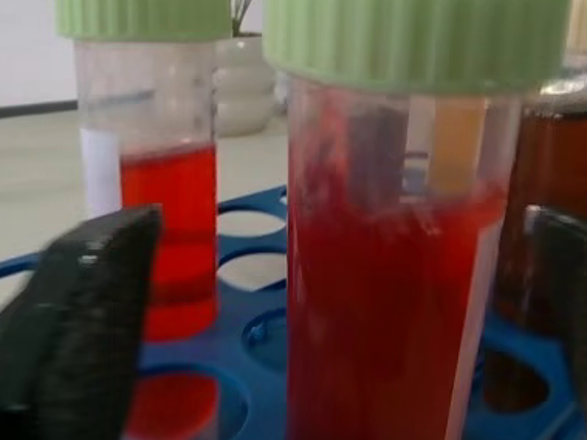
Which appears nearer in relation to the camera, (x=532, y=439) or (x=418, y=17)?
(x=418, y=17)

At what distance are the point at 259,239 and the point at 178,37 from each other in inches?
3.04

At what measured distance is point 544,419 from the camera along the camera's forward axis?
0.114 m

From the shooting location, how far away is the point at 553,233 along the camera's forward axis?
0.310 feet

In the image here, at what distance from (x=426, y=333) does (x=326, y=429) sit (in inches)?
0.86

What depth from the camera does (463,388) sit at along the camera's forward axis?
0.092 meters

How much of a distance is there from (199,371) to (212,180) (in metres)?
0.042

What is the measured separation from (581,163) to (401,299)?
0.245ft

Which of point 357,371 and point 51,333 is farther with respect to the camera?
point 357,371

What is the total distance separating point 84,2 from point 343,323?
0.076 m

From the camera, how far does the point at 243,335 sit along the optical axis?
141 mm

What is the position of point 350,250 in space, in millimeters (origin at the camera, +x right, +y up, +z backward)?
(8, -4, -82)

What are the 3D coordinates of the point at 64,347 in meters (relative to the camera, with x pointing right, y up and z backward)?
(-0.023, -0.013, -0.063)

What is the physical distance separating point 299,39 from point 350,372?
0.046m

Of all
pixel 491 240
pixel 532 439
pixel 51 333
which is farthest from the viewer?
pixel 532 439

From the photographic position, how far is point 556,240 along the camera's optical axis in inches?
3.67

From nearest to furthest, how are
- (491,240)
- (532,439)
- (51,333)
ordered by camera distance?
(51,333)
(491,240)
(532,439)

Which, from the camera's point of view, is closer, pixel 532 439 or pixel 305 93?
pixel 305 93

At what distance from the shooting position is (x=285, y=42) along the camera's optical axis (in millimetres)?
75

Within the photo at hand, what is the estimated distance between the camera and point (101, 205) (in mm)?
128

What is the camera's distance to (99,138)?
12.4cm

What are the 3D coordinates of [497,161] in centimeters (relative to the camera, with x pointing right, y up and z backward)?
(2.6, 0.7, -7.8)

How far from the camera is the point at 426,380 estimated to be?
0.286 ft
